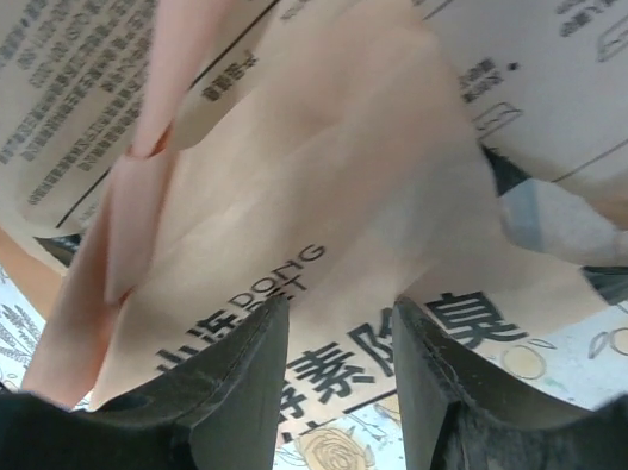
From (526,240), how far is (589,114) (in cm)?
3.5

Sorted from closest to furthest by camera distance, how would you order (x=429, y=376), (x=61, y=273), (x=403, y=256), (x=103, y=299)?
(x=429, y=376), (x=403, y=256), (x=103, y=299), (x=61, y=273)

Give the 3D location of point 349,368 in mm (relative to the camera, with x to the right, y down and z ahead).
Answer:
(12, 43, 166)

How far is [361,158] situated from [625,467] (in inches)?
3.90

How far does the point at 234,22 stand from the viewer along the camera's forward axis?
11.6 cm

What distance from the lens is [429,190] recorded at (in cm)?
12.5

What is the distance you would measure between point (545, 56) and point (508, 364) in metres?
0.090

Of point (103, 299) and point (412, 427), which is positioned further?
point (103, 299)

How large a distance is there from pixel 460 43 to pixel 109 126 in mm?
90

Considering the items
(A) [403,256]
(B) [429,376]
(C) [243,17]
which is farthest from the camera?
(A) [403,256]

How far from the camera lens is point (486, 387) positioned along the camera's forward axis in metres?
0.079

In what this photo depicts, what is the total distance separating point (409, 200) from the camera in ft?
0.419

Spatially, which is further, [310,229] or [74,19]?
[310,229]

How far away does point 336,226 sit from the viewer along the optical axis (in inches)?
5.35

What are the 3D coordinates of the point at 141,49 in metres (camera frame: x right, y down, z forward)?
(-0.039, -0.043, 0.121)

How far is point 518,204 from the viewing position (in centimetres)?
12.0

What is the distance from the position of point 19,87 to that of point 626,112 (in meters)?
0.148

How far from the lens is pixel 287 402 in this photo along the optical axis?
0.179 metres

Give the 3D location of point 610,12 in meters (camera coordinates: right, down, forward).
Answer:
(0.066, -0.050, 0.111)

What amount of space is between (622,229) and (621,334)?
0.033 metres

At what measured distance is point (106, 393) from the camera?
0.174 m

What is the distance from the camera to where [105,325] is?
163mm
